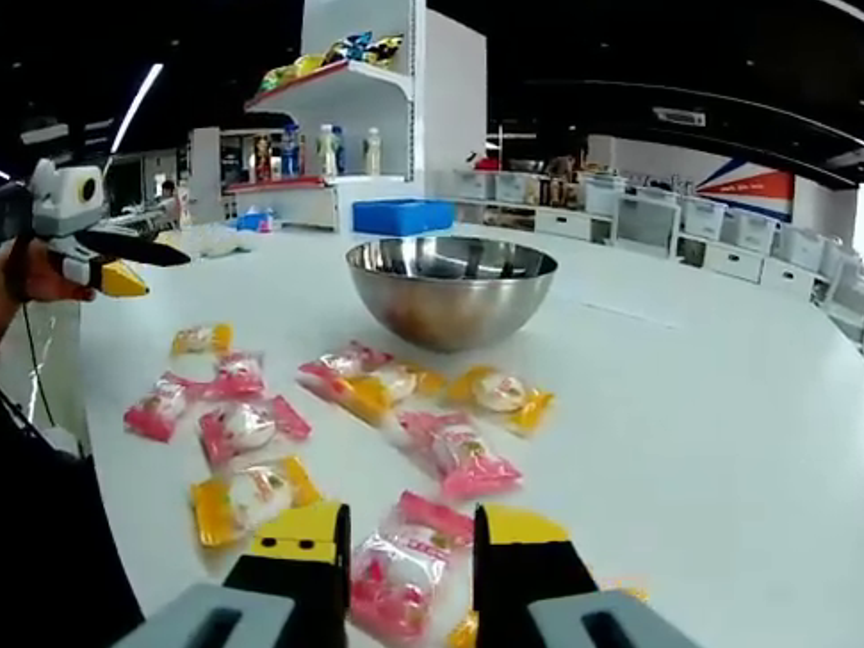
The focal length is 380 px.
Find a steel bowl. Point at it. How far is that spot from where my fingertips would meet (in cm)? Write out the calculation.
Where the fingertips would meet: at (441, 478), depth ≈ 12.8 cm
Steel bowl: at (449, 289), depth ≈ 27.0 cm
Ahead = object depth - fingertip depth = 27.0 - 12.8 = 14.2 cm
Right of the fingertips ≈ 1.8 cm
Down from the fingertips ≈ -8.1 cm
Straight-line distance = √(ahead² + right² + down²) = √(14.2² + 1.8² + (-8.1)²) = 16.4 cm
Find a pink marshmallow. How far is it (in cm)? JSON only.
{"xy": [398, 584], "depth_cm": 12.7}
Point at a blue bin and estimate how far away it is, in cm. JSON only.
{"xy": [401, 216], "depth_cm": 98.2}
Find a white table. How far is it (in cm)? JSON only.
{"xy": [715, 431], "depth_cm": 22.0}
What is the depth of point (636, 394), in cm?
28.0
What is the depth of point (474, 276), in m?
0.407
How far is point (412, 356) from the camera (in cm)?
35.2
